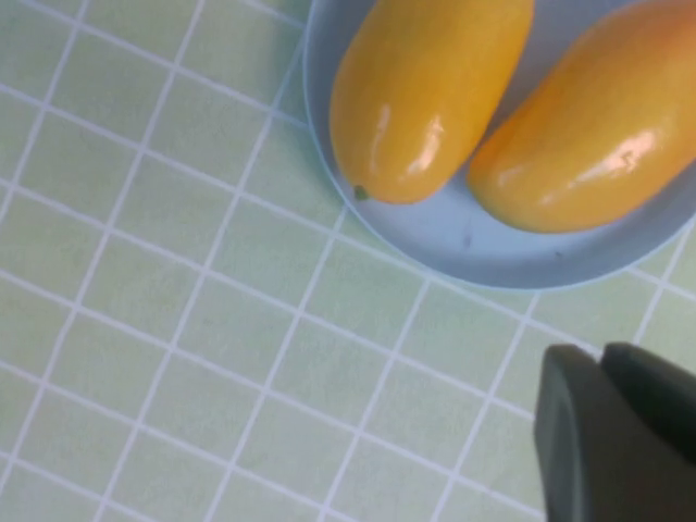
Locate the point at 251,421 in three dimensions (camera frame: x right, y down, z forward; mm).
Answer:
(-42, 73, 314)

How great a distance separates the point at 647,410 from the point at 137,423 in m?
0.267

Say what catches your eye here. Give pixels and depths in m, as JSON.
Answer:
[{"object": "blue plate", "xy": [480, 244], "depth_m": 0.310}]

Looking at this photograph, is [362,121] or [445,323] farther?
[445,323]

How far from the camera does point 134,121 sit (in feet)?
1.008

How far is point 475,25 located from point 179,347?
193 millimetres

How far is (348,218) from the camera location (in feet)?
1.016

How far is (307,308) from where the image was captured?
0.312 metres

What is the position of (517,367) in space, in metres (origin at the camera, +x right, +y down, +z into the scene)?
(0.085, 0.047, 0.314)

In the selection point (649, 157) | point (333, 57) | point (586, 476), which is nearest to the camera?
point (586, 476)

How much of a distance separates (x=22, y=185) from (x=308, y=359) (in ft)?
0.514

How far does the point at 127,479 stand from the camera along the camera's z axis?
0.314m

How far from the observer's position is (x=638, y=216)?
302mm

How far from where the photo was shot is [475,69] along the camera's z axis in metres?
0.258

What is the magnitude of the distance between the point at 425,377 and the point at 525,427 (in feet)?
0.175

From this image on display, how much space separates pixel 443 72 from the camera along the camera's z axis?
0.258 metres

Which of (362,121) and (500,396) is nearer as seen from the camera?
(362,121)

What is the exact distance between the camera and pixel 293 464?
315mm
